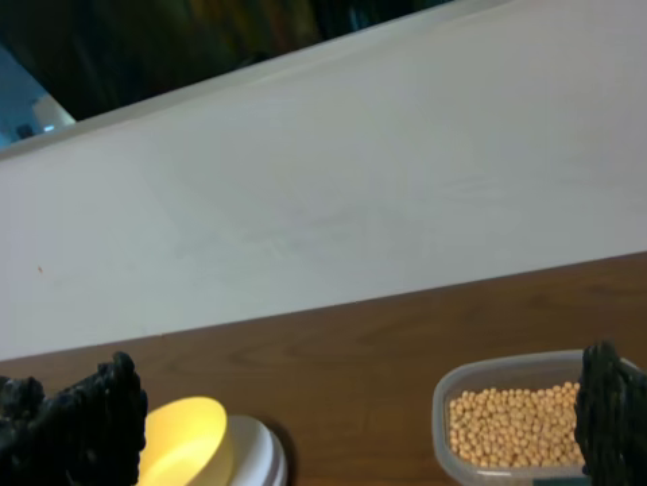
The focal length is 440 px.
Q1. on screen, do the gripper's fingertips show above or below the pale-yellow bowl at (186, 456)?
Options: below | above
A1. above

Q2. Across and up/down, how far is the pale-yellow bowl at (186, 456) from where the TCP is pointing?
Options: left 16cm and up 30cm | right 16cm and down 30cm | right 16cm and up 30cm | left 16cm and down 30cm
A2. left 16cm and down 30cm

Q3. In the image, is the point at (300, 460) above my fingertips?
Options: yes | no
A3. no

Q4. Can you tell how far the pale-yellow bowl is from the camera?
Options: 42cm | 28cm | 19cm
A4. 42cm

